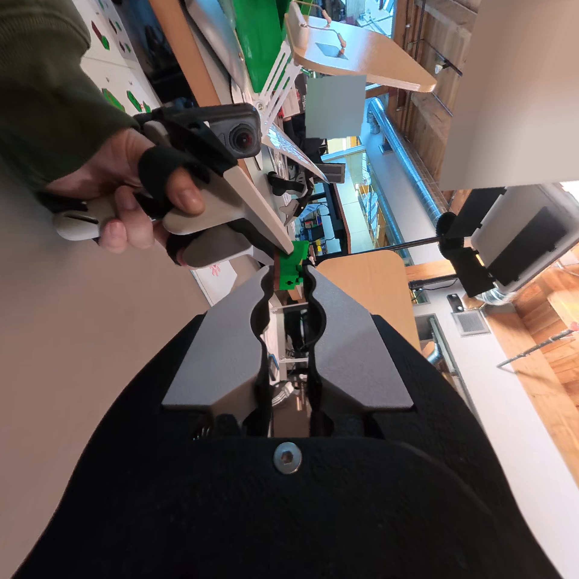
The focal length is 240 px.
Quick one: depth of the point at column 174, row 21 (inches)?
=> Roughly 11.0in.
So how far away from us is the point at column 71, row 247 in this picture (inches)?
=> Around 7.3in.
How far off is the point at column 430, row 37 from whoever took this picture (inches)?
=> Somewhere near 166.0in.
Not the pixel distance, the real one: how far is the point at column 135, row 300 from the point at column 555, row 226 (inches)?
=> It's about 30.3in.
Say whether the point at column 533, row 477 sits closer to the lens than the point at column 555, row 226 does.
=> Nope.
